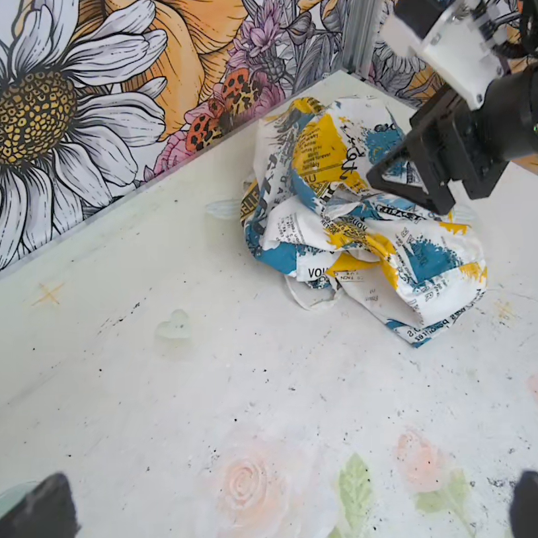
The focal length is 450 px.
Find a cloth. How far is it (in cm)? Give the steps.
Pixel: (335, 233)
Edge pixels: (275, 118), (430, 337)
Size in the image = sqrt((430 - 275)^2 + (337 - 118)^2) = 268 px
Real size ≈ 28.7 cm
Distance = focal length * real size / size in the image = 450 * 28.7 / 268 = 48.2 cm
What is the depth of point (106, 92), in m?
0.483
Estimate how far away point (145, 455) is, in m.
0.375
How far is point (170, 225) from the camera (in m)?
0.534
